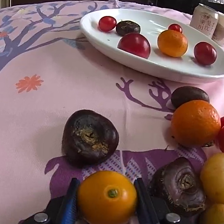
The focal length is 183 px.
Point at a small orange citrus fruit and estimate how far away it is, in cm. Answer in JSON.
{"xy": [106, 199], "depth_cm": 9.0}
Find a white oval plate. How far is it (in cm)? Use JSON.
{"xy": [168, 68], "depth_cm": 17.1}
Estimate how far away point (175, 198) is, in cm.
10.9
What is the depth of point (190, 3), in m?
1.773
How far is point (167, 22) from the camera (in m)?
0.317
